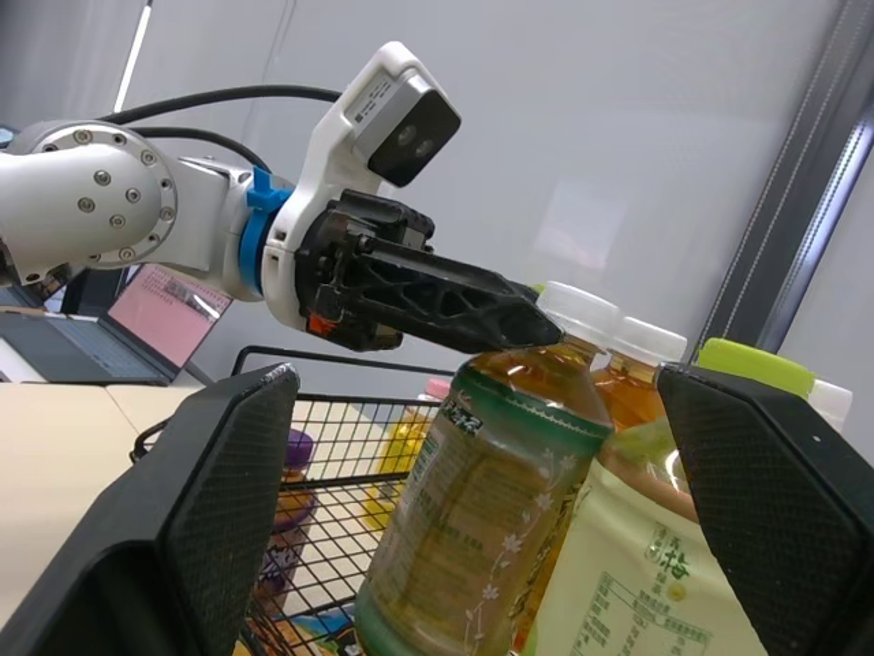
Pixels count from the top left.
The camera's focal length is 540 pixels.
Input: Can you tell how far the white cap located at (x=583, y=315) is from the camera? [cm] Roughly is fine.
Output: Roughly 19 centimeters.
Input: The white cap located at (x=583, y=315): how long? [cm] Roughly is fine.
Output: Roughly 3 centimeters.
